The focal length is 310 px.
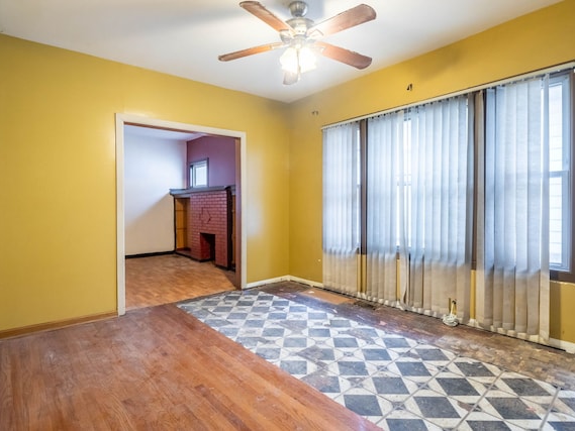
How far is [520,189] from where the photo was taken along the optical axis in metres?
2.60

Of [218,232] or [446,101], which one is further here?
[218,232]

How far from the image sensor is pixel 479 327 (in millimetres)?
2884

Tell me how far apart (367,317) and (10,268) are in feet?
11.2

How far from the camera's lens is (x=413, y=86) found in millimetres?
3334

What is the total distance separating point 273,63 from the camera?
3.41 meters

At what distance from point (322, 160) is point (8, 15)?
11.2ft

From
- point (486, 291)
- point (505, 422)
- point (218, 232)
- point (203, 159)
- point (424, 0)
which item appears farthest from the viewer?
point (203, 159)

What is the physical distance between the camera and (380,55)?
10.7 feet

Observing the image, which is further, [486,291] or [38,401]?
[486,291]

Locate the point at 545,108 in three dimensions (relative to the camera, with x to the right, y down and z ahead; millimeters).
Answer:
(2080, -865, 2492)

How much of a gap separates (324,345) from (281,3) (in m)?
2.76

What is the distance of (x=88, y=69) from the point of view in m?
3.23

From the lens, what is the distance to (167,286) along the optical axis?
182 inches

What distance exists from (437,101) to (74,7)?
3305 mm

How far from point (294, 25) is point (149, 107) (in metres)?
2.05

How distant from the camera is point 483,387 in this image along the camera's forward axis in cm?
198

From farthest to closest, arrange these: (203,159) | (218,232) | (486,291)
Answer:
(203,159), (218,232), (486,291)

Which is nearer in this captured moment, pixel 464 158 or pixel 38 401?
pixel 38 401

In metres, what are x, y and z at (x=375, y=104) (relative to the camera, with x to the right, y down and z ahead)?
(1.04, -1.32, 3.68)

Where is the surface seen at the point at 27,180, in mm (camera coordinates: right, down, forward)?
(-2432, -332, 2935)

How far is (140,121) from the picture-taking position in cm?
353

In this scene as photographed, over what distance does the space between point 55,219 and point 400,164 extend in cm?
362
